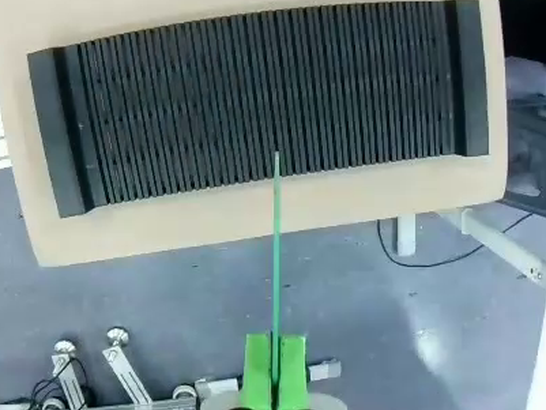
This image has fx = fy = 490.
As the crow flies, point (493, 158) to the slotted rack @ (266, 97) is thirty centimetres.
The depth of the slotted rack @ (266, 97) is fifty centimetres.
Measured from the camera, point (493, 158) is fifty-seven centimetres away.
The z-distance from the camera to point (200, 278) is one hundred fifty-five centimetres.
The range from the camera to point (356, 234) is one hundred fifty-seven centimetres.
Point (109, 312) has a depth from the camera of one hundred fifty-four centimetres.
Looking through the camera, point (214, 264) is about one hundred fifty-four centimetres away.
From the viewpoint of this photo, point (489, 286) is one hundred seventy centimetres away.
